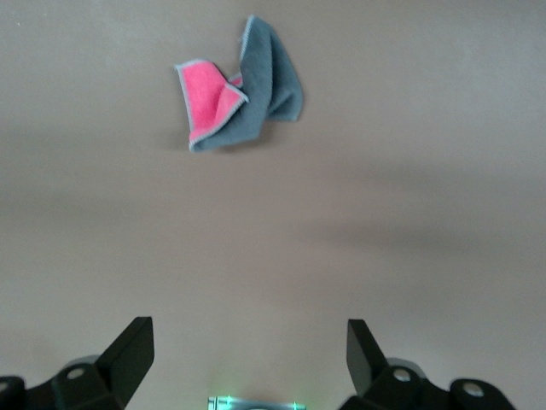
Q: From this vantage point, how far off is point (206, 303)? Tell me briefly.
A: I'd say 22.5 in.
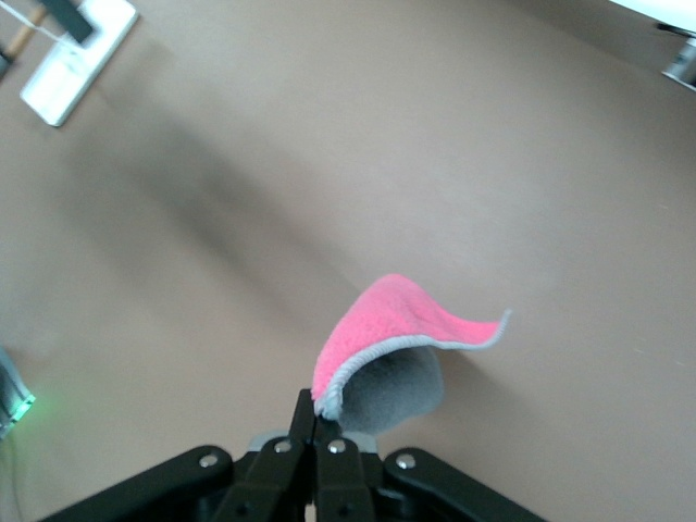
Q: From this vantage point, how far off is point (443, 480)? Tell me briefly.
A: I'd say 4.0 in.
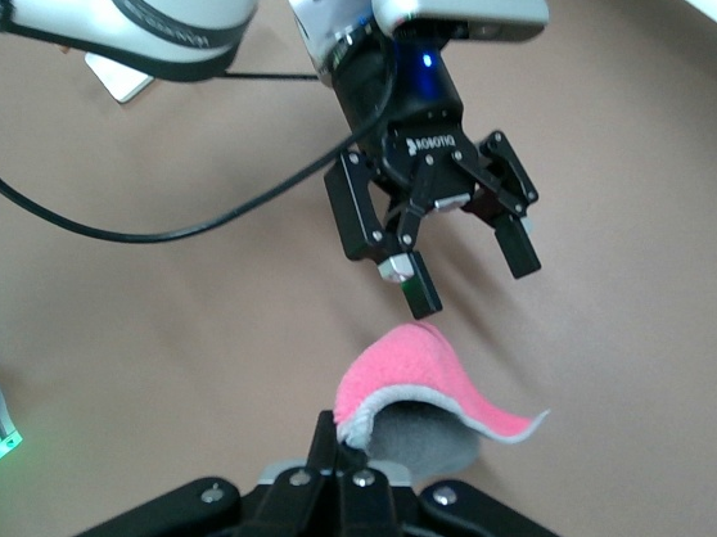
Q: From this vantage point, how far off is point (292, 443)? Tell me briefly.
A: I'd say 20.3 in.
